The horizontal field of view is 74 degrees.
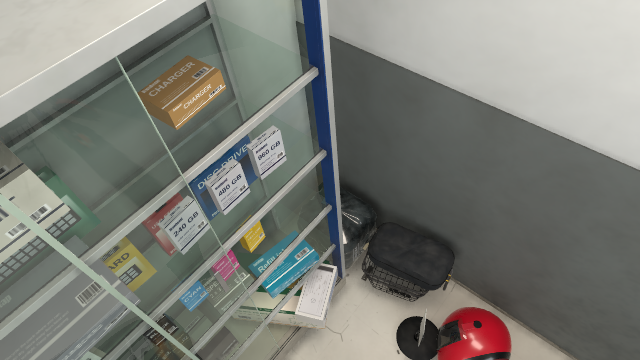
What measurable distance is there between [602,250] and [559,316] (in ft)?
1.655

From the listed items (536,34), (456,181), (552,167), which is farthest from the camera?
(456,181)

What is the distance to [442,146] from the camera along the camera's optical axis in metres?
1.473

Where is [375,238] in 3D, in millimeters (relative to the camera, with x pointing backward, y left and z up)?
(-1885, -247, -261)

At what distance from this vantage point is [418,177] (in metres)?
1.690

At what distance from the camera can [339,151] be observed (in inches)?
77.51

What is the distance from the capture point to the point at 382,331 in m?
1.943

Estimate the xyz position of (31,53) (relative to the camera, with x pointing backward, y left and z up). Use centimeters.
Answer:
(-55.4, 37.8, 16.6)

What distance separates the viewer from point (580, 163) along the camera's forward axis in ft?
3.770

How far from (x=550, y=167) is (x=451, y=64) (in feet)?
1.357

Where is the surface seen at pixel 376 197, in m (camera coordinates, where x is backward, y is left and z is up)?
(-2.025, -0.270, -0.084)

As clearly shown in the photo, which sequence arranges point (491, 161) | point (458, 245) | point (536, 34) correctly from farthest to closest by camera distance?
1. point (458, 245)
2. point (491, 161)
3. point (536, 34)

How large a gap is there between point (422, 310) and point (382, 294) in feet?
0.649

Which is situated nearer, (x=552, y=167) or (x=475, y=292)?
(x=552, y=167)

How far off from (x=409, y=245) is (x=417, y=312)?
1.225ft

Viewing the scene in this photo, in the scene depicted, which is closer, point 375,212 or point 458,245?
point 458,245

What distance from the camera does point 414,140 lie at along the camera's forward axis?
1553 millimetres

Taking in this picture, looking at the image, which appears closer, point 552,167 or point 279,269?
point 552,167

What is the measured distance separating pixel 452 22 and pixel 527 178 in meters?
0.538

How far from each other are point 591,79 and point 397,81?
0.572 metres

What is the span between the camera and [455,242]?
5.991ft

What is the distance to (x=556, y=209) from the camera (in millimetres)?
1316

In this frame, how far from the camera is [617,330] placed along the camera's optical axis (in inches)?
59.21
